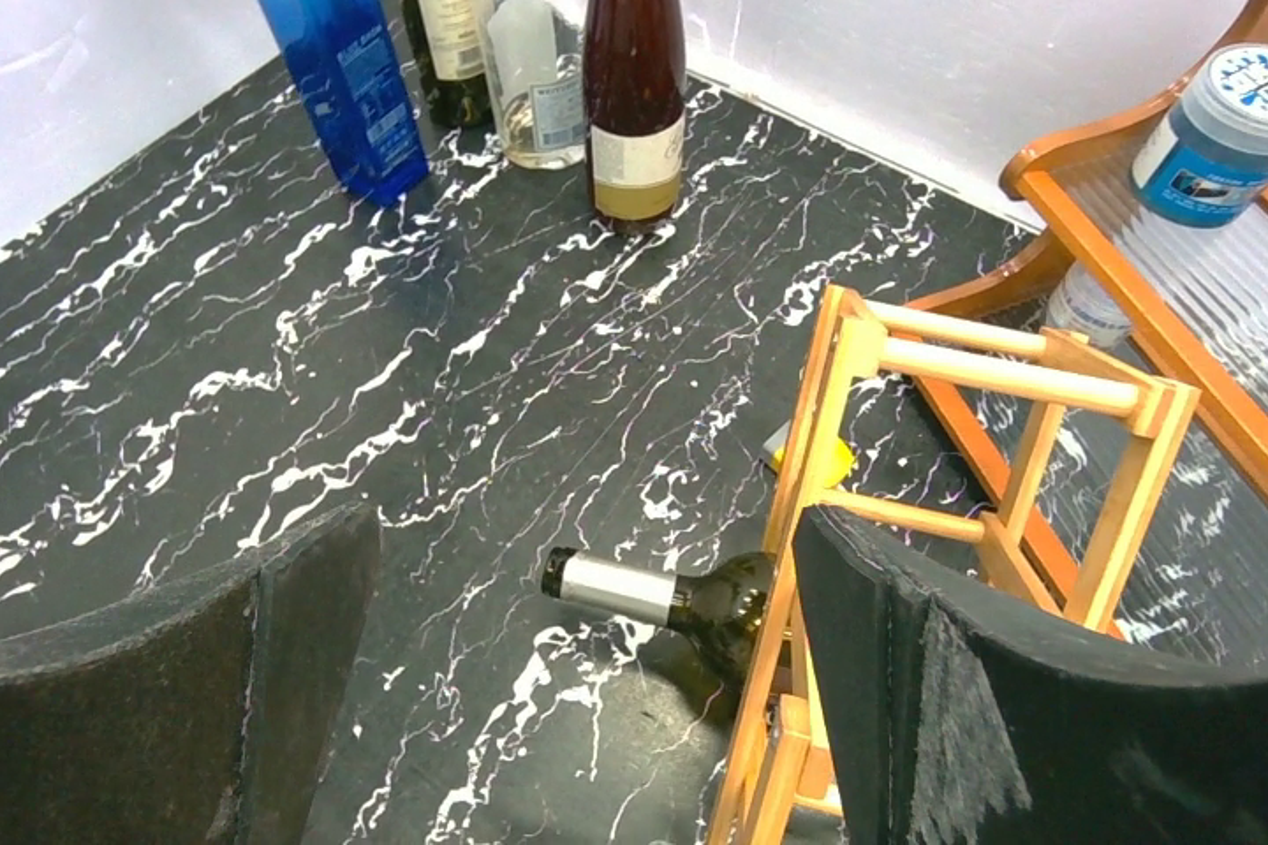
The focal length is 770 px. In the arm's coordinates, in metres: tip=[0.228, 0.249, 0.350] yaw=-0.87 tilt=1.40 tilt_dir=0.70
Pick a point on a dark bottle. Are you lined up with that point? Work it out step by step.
Dark bottle: at (624, 78)
Going straight down, the gripper lands at: (628, 755)
Gap right in the image ≈ 0.006 m
Gap up in the image ≈ 0.392 m
Image right, in the arm's axes = (cos(yaw), sin(yaw)) = (cos(-0.87), sin(-0.87)) = (0.645, -0.764)
Image up, in the arm's axes = (-sin(yaw), cos(yaw)) = (0.764, 0.645)
Move = gap right × image right + gap up × image up = 0.006 × (0.645, -0.764) + 0.392 × (0.764, 0.645) = (0.303, 0.248) m
Goal = tip + move = (0.228, 0.249) + (0.303, 0.248) = (0.531, 0.497) m
Distance to move = √(0.303² + 0.248²) = 0.392 m
Lined up (within 0.02 m)? 0.392 ≥ 0.02, so no
